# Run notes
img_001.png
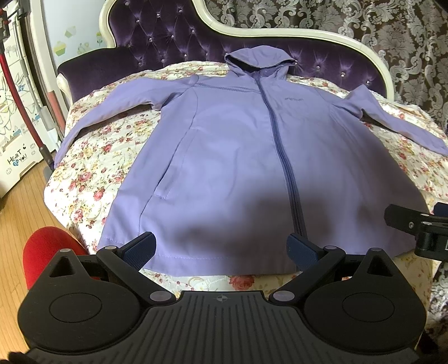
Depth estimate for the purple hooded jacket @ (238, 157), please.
roughly 27.0 cm

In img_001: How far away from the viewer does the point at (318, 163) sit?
roughly 25.6 cm

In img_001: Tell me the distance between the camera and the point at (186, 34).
roughly 68.6 cm

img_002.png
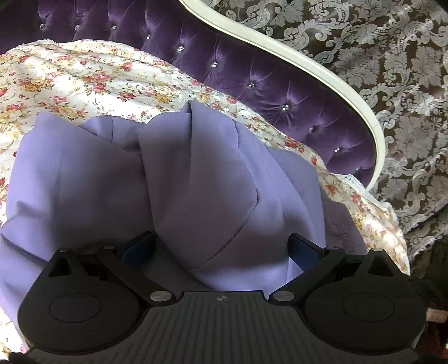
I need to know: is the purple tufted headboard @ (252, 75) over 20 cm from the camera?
yes

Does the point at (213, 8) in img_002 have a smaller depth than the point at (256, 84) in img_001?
yes

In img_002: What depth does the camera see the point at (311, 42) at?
roughly 35.1 cm

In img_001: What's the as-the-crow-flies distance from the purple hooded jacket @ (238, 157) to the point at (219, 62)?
roughly 61.3 cm

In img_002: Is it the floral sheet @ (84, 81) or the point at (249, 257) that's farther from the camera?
the floral sheet @ (84, 81)

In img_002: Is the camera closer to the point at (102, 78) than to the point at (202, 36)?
yes

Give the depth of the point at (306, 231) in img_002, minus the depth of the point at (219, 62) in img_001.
-55.1 cm

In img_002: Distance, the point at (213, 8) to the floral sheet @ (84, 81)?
roughly 35.2 cm

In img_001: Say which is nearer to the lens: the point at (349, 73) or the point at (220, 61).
the point at (349, 73)

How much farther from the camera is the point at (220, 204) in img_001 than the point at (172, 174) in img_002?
8.3 cm

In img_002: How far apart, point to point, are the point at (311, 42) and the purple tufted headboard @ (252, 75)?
roughly 16.6 cm

